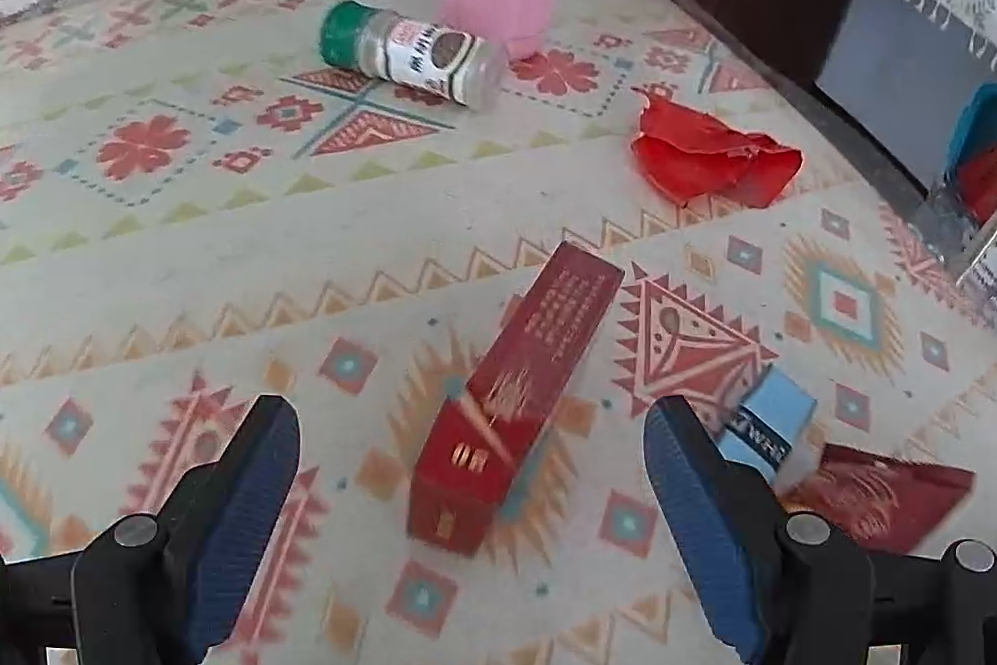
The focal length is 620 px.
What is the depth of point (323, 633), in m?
0.155
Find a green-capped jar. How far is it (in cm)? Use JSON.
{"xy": [411, 54], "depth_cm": 31.2}
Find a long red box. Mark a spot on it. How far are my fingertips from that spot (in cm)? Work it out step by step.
Where the fingertips would meet: at (472, 404), depth ~ 13.1 cm
Long red box: at (511, 398), depth ~ 15.5 cm
Forward = object depth - fingertip depth = 15.5 - 13.1 = 2.4 cm
Right of the fingertips ~ 1.0 cm
Down from the fingertips ~ 0.5 cm
Straight-line distance = sqrt(forward**2 + right**2 + down**2) = sqrt(2.4**2 + 1.0**2 + 0.5**2) = 2.6 cm
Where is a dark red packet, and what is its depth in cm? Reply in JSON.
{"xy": [876, 495], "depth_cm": 14.9}
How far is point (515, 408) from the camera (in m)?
0.153
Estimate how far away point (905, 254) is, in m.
0.282
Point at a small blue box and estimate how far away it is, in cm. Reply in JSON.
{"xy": [765, 430], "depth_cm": 19.2}
